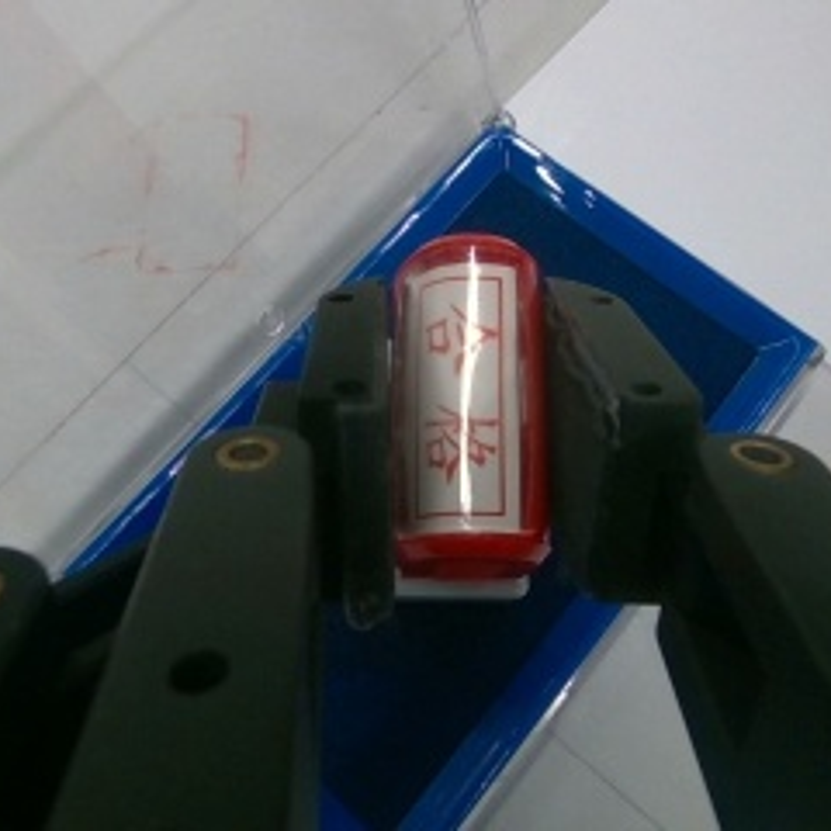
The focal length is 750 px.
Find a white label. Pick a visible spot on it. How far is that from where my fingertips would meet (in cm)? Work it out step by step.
Where the fingertips would meet: at (445, 383), depth ≈ 10.8 cm
White label: at (469, 406), depth ≈ 10.3 cm
Ahead = object depth - fingertip depth = 10.3 - 10.8 = -0.5 cm
Right of the fingertips ≈ 0.3 cm
Down from the fingertips ≈ 0.3 cm
Distance = √(ahead² + right² + down²) = √((-0.5)² + 0.3² + 0.3²) = 0.7 cm
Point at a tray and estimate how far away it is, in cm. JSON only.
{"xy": [701, 327], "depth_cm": 15.4}
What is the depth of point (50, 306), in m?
0.172
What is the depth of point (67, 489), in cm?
16.0
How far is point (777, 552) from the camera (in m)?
0.065
